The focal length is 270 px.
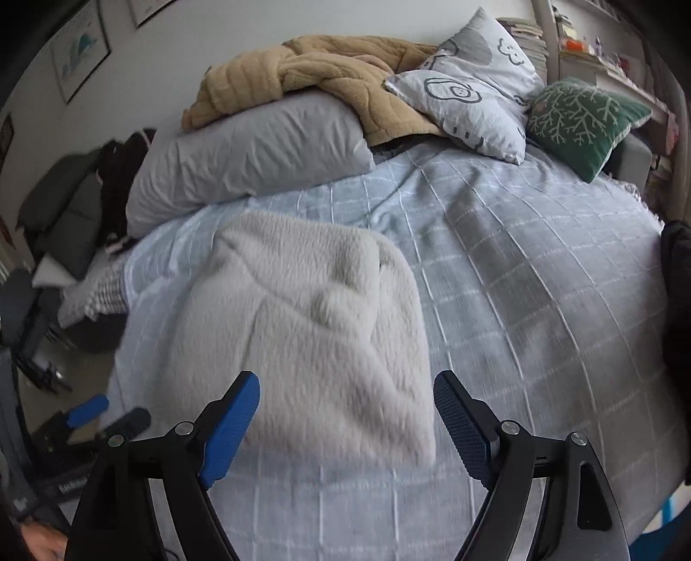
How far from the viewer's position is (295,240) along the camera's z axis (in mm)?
307

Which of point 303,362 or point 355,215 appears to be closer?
point 303,362

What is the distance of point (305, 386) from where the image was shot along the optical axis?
17.4cm

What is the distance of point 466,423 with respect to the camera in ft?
0.259

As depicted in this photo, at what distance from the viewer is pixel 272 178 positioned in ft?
1.794

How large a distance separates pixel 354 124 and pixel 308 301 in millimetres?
463

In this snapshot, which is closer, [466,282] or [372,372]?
[372,372]

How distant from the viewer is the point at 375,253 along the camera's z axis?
0.293 metres

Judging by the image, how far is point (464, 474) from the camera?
19.3cm

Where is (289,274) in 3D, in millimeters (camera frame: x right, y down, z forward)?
(-61, -29, 275)

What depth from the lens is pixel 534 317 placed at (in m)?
0.250

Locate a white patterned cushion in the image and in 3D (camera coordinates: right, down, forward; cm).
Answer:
(471, 91), at (30.4, -51.4, 44.1)

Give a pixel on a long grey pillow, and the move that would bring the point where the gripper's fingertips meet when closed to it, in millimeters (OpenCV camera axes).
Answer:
(251,156), offset (-221, -371, 386)

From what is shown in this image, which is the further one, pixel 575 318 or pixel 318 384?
pixel 575 318

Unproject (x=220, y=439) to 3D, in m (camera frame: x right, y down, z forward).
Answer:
(-0.041, 0.045, 0.072)

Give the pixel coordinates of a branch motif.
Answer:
(583, 121)

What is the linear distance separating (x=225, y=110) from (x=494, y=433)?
2.564 feet

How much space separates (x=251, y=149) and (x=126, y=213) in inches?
20.69

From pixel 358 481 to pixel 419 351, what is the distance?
0.473 ft

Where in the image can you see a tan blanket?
[311,74]

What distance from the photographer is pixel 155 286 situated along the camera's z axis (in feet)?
1.612
